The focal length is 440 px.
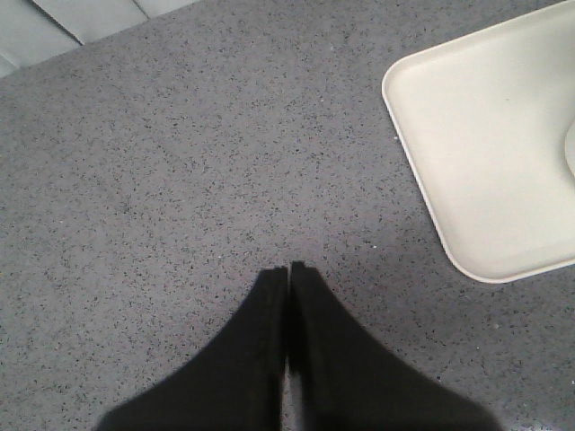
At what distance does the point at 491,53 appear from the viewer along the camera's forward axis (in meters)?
0.408

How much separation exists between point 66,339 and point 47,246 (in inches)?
3.96

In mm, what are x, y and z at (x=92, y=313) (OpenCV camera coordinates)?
(-180, 109, 410)

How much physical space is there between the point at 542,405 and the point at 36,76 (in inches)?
24.16

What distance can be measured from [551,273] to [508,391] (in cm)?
9.3

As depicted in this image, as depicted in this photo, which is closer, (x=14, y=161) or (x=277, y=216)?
(x=277, y=216)

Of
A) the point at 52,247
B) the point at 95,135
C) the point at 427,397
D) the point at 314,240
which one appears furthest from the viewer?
the point at 95,135

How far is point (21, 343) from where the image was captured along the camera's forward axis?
416 millimetres

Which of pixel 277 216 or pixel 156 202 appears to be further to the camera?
pixel 156 202

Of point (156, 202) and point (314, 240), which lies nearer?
point (314, 240)

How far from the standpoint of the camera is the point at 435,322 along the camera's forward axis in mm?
339

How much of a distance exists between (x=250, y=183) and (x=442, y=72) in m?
0.208

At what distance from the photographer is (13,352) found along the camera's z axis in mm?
415

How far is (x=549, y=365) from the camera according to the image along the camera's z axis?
312mm

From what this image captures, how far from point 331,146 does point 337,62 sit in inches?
3.79

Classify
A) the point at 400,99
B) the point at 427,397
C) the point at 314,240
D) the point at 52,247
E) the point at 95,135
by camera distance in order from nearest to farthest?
the point at 427,397
the point at 314,240
the point at 400,99
the point at 52,247
the point at 95,135

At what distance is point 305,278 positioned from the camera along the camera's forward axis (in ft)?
0.371

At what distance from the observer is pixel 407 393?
6.4cm

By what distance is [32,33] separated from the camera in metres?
0.515

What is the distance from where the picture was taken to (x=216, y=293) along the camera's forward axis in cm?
38.9

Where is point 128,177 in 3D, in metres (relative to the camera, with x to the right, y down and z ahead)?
(-0.165, -0.019, 0.458)

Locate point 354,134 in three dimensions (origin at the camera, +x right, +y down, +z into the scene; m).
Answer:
(0.062, -0.058, 0.415)

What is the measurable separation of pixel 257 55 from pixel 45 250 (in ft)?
0.979
